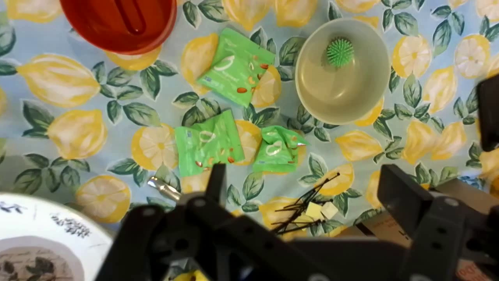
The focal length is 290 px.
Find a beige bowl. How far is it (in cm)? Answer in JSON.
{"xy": [335, 97], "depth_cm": 46.5}
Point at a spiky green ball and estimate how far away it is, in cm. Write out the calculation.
Position in the image: (340, 52)
Edge pixels: (332, 40), (345, 64)
Span in the image = sqrt((345 - 332)^2 + (64 - 40)^2) = 27 px
Physical span: about 4.1 cm
Distance from the camera = focal length * physical span / span in the image = 290 * 4.1 / 27 = 44.0 cm
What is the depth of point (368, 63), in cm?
43.3
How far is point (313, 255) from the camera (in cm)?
8.9
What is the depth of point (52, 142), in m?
0.399
